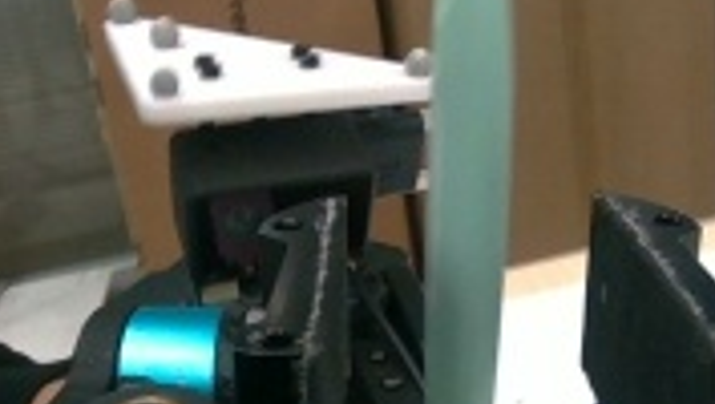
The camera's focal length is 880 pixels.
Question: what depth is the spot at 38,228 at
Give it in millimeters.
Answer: 2785 mm

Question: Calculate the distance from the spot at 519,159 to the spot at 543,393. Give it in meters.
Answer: 1.538 m

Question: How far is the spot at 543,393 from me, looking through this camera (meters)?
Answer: 0.500 m

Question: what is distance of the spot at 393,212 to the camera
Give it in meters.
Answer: 2.065 m

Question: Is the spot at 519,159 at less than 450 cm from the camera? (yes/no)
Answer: yes

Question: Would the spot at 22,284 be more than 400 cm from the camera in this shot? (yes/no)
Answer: no

